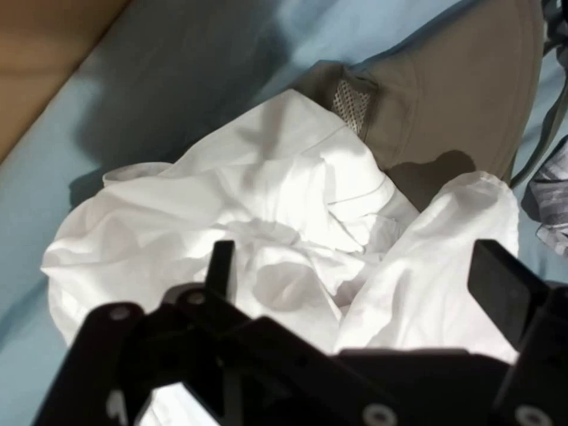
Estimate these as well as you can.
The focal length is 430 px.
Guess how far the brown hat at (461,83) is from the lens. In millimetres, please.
Approximately 301 millimetres.
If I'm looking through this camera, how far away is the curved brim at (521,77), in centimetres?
Approximately 29.9 centimetres.
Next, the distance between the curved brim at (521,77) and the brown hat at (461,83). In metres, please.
Approximately 0.039 metres.
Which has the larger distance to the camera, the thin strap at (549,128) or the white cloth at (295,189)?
The thin strap.
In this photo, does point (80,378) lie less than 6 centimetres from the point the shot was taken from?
No.
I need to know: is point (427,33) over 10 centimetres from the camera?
Yes.
